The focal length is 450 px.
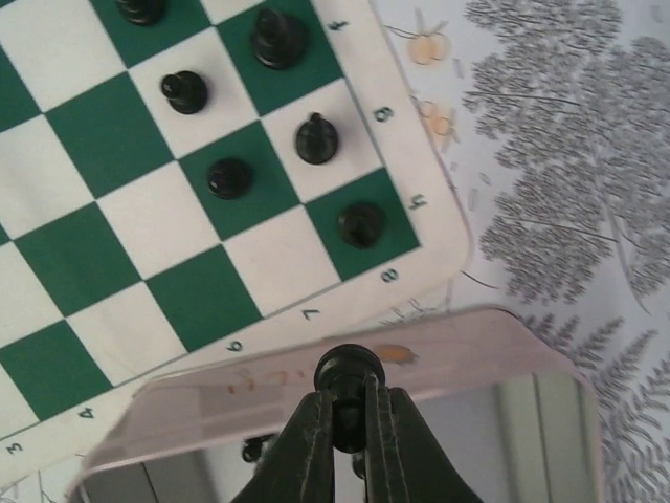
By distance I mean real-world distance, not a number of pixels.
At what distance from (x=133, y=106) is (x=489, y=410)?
20.0 cm

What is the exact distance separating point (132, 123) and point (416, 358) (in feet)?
0.47

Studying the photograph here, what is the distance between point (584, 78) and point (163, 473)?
0.25 meters

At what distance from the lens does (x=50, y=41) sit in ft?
0.56

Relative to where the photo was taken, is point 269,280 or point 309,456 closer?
point 309,456

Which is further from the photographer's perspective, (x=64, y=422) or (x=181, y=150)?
(x=64, y=422)

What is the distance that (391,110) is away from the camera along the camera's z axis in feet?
0.58

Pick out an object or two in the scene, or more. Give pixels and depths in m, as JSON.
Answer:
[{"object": "silvery tray", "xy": [488, 341], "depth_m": 0.170}]

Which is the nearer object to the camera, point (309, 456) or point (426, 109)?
point (309, 456)

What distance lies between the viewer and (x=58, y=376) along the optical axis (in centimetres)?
19.8

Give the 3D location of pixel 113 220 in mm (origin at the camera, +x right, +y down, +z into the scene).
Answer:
(-90, -13, 184)

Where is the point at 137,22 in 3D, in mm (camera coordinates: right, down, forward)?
(-72, -83, 165)

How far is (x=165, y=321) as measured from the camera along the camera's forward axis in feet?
0.64

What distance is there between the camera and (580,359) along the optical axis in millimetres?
205

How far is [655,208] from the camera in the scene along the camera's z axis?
0.622 ft

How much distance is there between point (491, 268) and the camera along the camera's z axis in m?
0.19

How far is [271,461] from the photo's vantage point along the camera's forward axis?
0.06 metres

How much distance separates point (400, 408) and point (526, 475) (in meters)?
0.17
